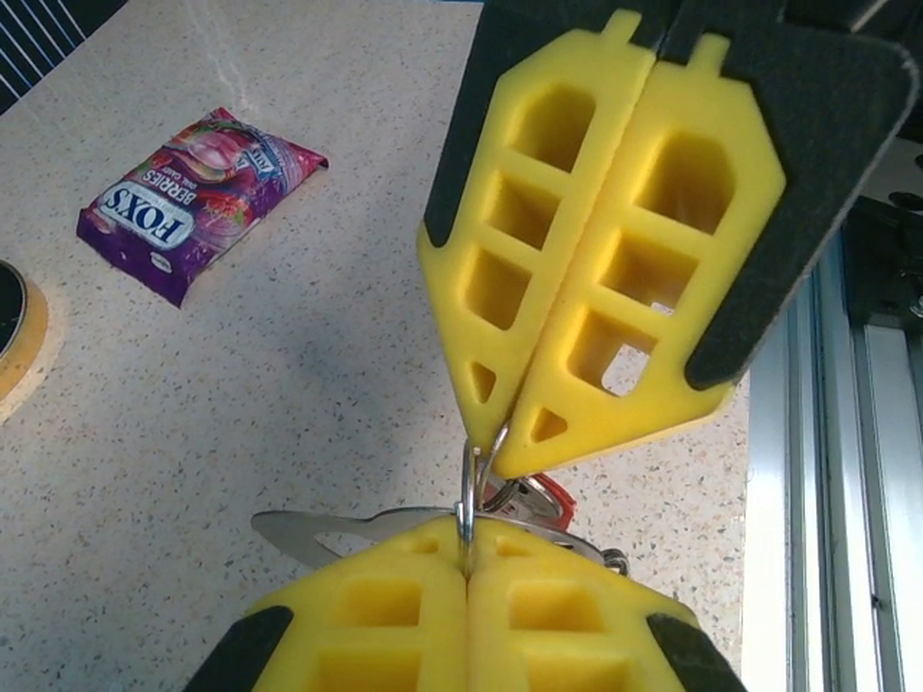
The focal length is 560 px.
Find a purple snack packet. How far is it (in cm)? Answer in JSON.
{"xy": [170, 216], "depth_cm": 41.1}
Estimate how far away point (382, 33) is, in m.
0.57
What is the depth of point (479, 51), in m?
0.08
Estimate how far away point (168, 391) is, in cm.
36.0
